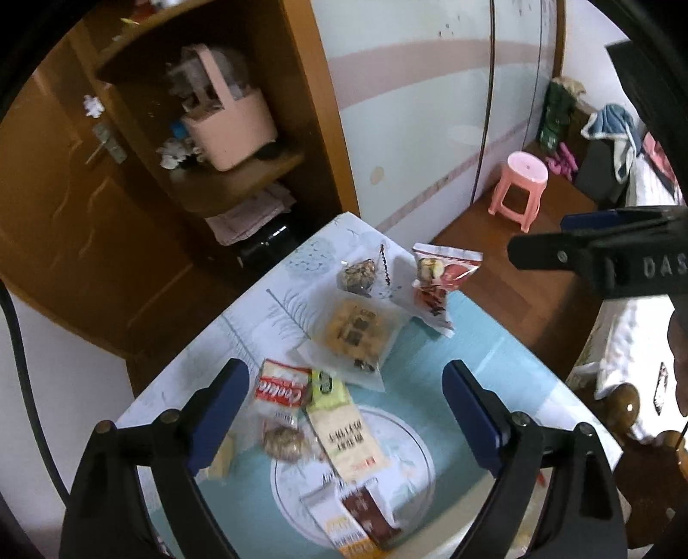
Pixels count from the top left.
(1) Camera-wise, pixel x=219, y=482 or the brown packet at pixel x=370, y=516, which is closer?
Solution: Measured from the camera, the closer of pixel x=219, y=482 and the brown packet at pixel x=370, y=516 is the brown packet at pixel x=370, y=516.
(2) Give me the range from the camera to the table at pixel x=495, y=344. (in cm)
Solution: The camera depth at the table at pixel x=495, y=344 is 30.2 centimeters.
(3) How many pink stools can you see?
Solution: Just one
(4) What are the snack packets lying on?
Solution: They are lying on a table with a blue-green and white patterned top.
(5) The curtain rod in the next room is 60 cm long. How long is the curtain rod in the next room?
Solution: 60 cm
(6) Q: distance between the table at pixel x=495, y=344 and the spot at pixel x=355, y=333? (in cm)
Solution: Measured in 3D, the distance from the table at pixel x=495, y=344 to the spot at pixel x=355, y=333 is 18.8 centimeters.
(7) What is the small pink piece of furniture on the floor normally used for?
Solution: It is normally used for sitting on.
